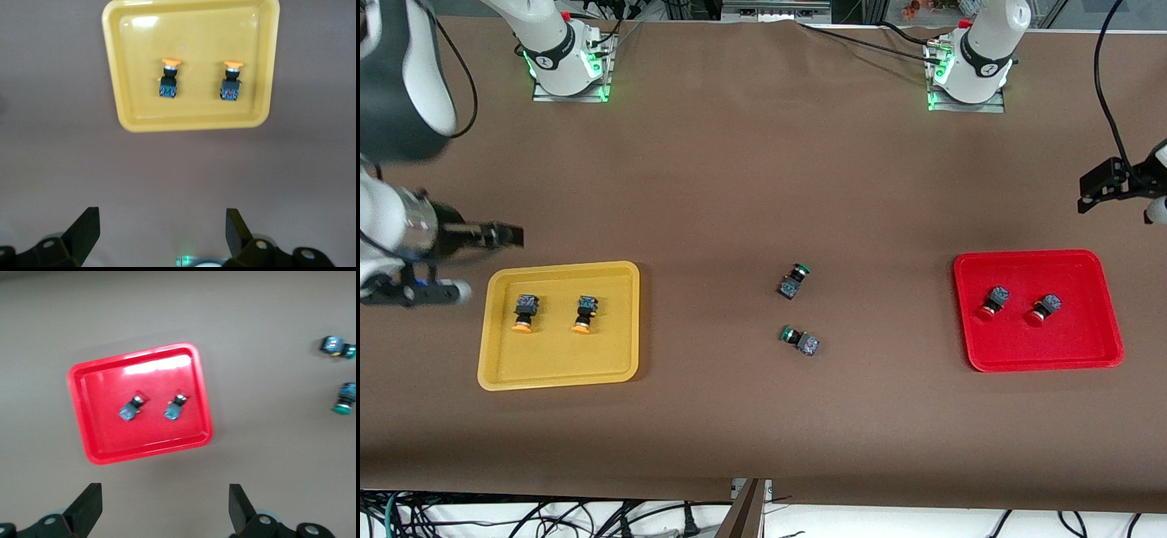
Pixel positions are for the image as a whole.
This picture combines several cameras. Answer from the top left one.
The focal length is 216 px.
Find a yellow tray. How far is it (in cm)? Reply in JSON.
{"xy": [194, 44], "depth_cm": 44.2}
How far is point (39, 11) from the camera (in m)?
0.42
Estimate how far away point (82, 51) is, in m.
0.45
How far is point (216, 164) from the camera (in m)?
0.55
